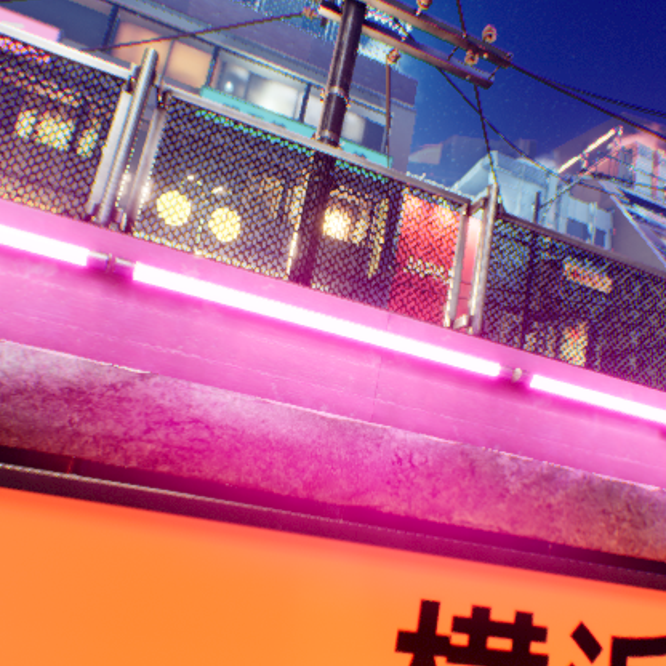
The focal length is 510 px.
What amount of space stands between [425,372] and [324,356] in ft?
2.11

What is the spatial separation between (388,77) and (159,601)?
214 inches

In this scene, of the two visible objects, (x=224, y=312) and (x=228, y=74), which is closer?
(x=224, y=312)

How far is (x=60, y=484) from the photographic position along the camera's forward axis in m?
1.97

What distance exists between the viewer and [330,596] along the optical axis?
2.19 m

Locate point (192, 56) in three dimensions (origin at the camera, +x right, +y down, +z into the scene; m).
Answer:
(-4.06, -7.88, 15.67)

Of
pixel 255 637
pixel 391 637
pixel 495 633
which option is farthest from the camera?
pixel 495 633

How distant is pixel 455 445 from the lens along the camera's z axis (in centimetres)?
248

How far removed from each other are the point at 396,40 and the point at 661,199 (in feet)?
93.0

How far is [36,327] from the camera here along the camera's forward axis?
2512 millimetres

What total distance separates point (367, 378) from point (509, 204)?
706 inches

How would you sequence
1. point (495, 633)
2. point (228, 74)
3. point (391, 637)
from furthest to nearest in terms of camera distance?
1. point (228, 74)
2. point (495, 633)
3. point (391, 637)

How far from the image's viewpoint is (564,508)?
2587 millimetres

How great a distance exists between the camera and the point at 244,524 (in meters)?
2.15

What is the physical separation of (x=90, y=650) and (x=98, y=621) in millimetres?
106

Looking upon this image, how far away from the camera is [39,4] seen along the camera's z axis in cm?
1466

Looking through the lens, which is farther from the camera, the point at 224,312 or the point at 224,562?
the point at 224,312

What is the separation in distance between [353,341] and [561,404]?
1.50 m

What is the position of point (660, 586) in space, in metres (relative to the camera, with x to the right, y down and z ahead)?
(1.82, 1.42, 2.73)

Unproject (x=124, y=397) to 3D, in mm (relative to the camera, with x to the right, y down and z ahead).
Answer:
(-852, 276, 2070)

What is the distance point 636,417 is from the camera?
11.6 feet

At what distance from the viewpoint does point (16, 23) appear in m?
13.5

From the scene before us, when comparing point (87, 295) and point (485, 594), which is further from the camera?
point (87, 295)
